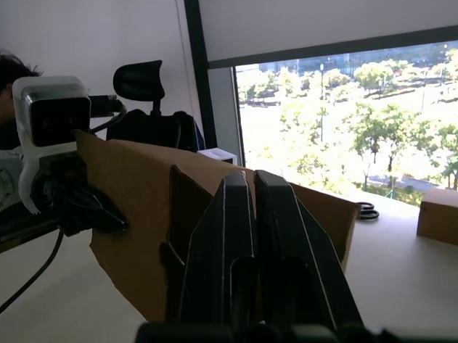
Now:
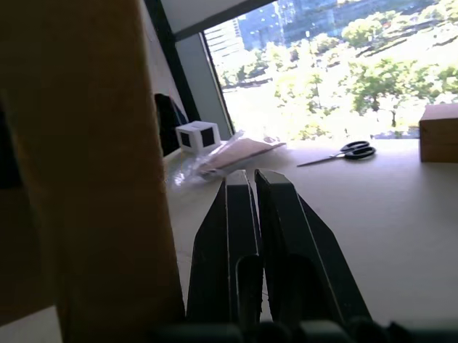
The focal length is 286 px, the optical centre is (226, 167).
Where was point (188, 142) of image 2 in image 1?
hidden
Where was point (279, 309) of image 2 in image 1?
on the gripper
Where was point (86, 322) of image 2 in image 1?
out of view
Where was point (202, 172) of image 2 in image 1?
hidden
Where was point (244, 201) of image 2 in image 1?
on the gripper
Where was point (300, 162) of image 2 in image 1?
hidden
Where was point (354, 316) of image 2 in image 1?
on the gripper
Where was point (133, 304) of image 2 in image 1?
out of view
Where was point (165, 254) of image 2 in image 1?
on the gripper
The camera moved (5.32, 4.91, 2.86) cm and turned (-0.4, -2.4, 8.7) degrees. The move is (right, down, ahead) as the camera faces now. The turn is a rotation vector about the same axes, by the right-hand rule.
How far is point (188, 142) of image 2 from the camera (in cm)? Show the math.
Match in image 1: hidden, so can't triangulate
Estimated depth ≈ 68.9 cm
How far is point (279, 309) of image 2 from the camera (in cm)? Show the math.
Match in image 1: it moves with the camera, so can't triangulate
Estimated depth ≈ 6.6 cm
